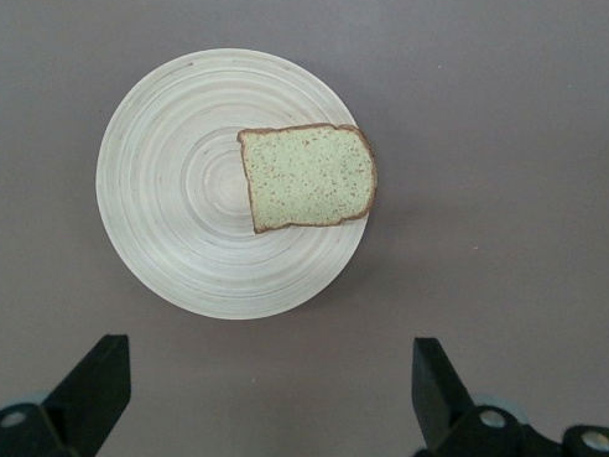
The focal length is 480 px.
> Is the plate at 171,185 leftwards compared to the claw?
yes
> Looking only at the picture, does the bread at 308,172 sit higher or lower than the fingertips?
higher
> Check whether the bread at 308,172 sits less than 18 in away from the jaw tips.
yes
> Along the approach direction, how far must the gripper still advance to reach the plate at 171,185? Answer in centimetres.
38.6 cm
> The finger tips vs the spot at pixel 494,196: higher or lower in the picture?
lower
